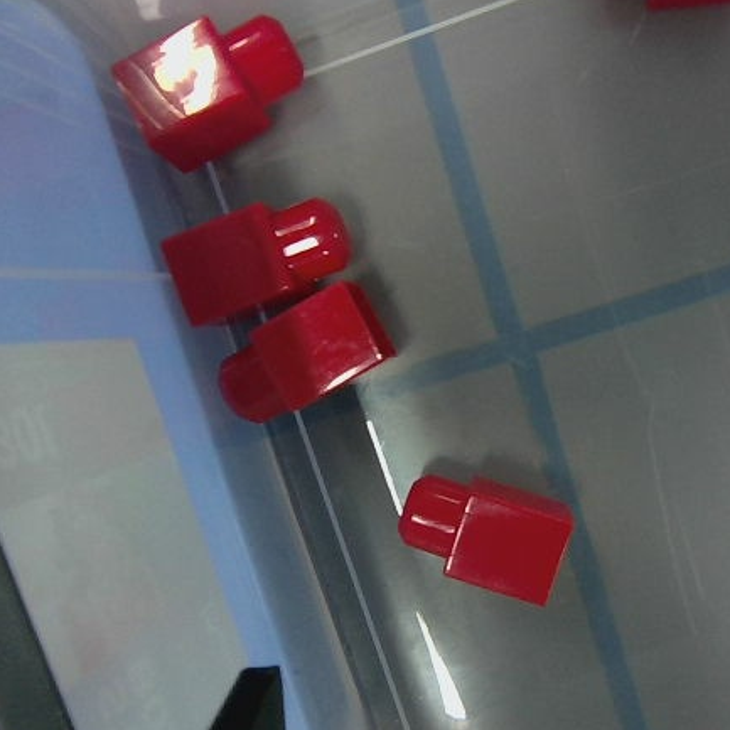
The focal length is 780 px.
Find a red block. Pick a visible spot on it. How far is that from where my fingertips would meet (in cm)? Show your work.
Where the fingertips would meet: at (517, 681), depth ≈ 16.0 cm
Red block: at (199, 86), depth ≈ 25.6 cm
Forward = object depth - fingertip depth = 25.6 - 16.0 = 9.6 cm
Right of the fingertips ≈ -9.7 cm
Down from the fingertips ≈ -16.1 cm
Straight-line distance = √(forward² + right² + down²) = √(9.6² + (-9.7)² + (-16.1)²) = 21.1 cm
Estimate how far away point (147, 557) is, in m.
0.195
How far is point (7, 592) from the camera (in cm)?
13.6
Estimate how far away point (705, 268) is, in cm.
28.9
